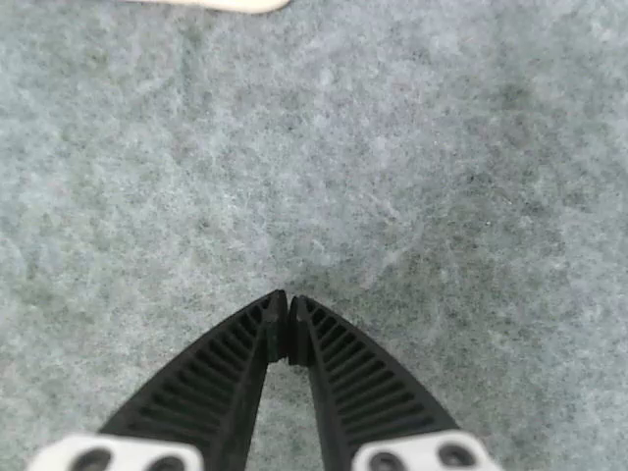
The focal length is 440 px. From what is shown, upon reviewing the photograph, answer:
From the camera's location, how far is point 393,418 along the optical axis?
85mm

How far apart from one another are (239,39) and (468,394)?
0.500 feet

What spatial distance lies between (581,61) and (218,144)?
0.455 feet

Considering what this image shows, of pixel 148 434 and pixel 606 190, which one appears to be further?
pixel 606 190

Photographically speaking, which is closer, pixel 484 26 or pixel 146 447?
pixel 146 447

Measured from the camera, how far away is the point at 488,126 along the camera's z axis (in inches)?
6.47

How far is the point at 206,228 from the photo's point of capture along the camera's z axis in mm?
162

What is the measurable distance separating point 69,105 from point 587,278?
197 millimetres

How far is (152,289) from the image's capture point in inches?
6.28

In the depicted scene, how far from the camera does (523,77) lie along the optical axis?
0.166 m

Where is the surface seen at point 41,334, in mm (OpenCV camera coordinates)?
(-94, 36, 157)

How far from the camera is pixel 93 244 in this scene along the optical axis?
0.524ft

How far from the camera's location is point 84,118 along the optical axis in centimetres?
16.3

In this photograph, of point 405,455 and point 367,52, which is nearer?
point 405,455

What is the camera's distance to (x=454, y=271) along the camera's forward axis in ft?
0.527

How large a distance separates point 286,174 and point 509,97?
3.43 inches

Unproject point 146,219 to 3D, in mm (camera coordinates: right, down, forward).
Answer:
(-59, -4, 161)

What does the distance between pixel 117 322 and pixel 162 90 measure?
0.085 meters

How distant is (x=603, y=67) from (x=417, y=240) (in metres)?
0.096

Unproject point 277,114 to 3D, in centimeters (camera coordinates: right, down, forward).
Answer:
(-1.2, -4.3, 16.4)

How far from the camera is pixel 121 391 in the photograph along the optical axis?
0.515 feet
